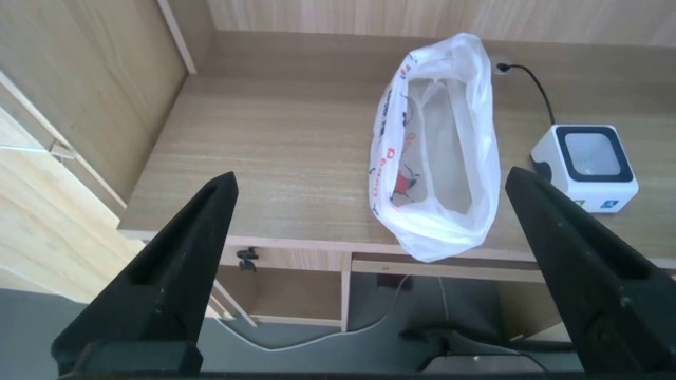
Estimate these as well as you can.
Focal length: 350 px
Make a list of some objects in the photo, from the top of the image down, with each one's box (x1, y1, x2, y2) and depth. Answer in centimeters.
- white plastic bag: [369, 34, 501, 262]; 50.7 cm
- white barcode scanner box: [531, 125, 639, 213]; 46.1 cm

